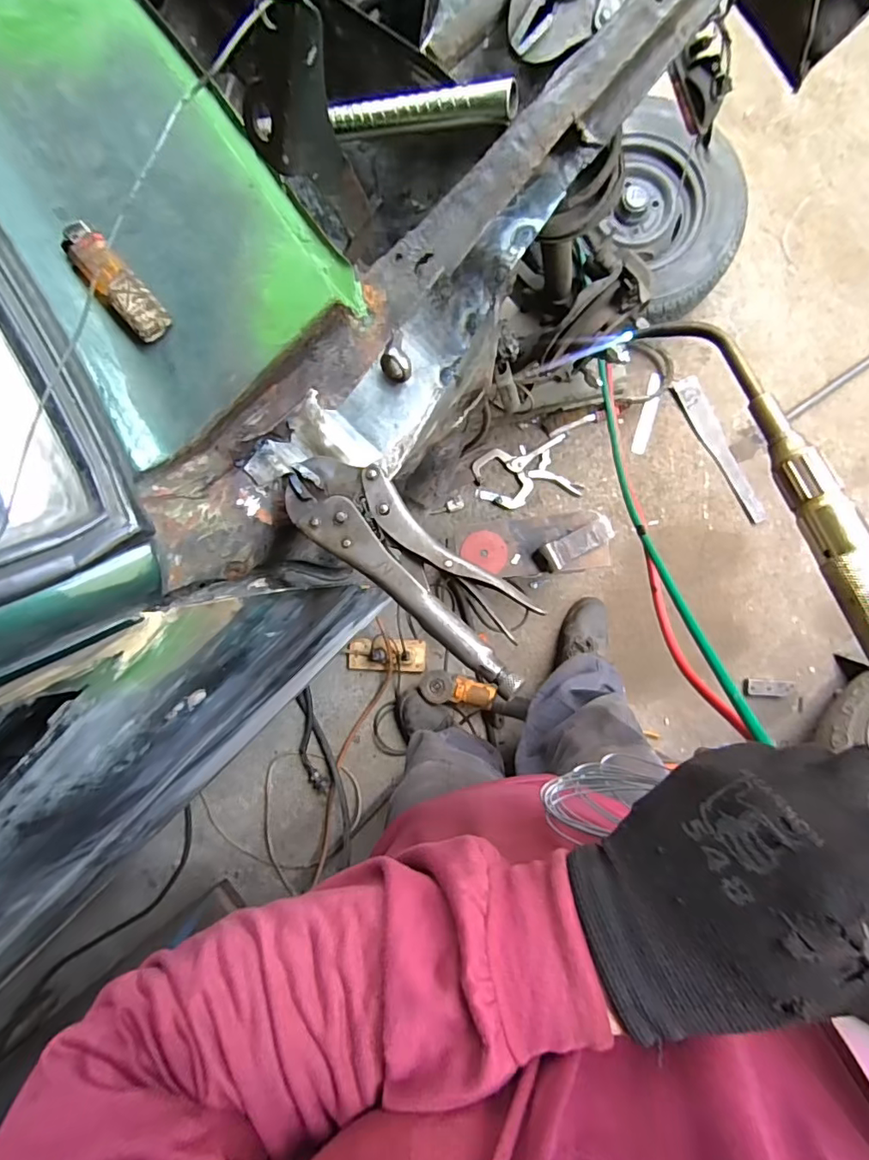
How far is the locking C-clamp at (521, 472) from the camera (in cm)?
136.1
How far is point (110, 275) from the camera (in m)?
0.310
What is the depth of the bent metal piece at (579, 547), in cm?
109.5
